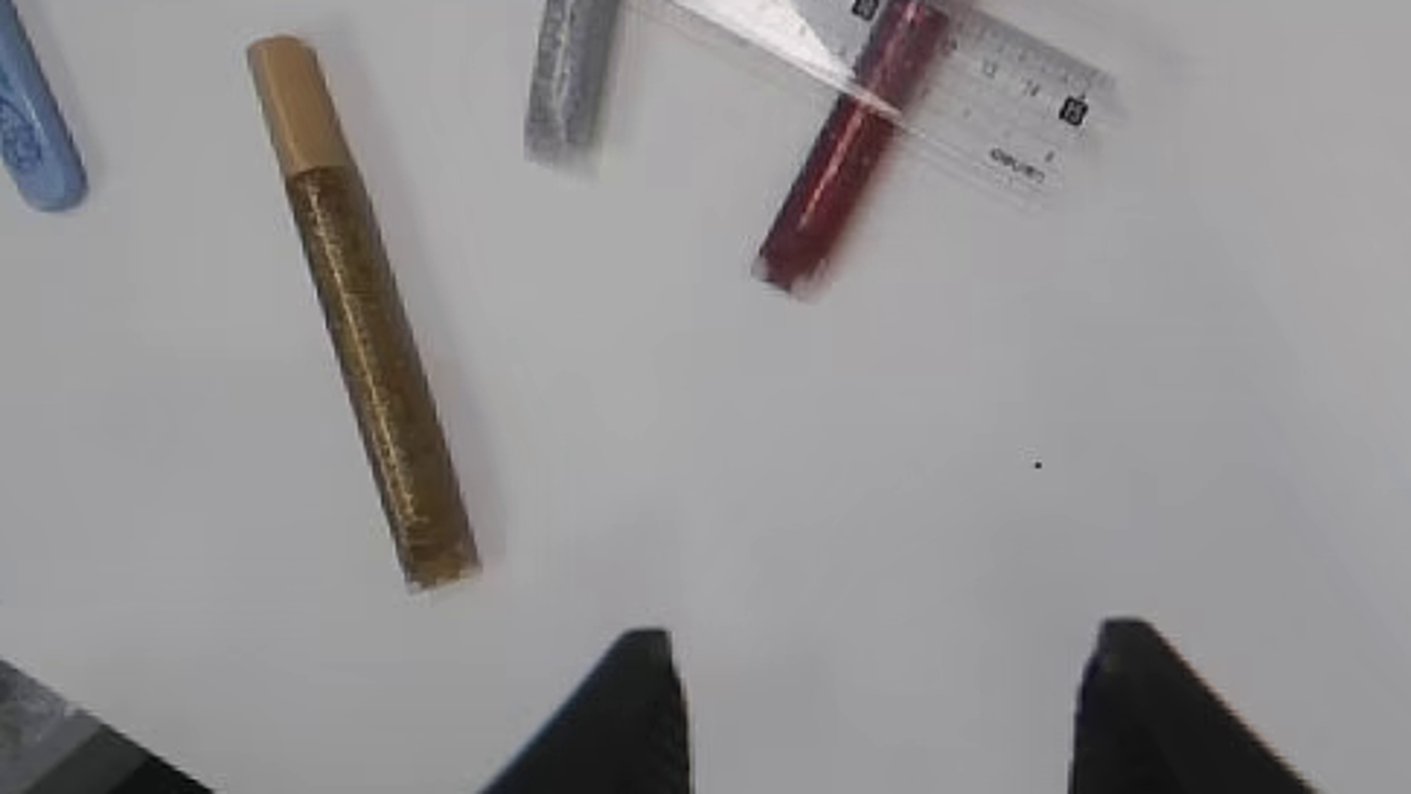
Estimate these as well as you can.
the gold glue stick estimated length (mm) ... 129
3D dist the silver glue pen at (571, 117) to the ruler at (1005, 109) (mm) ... 96
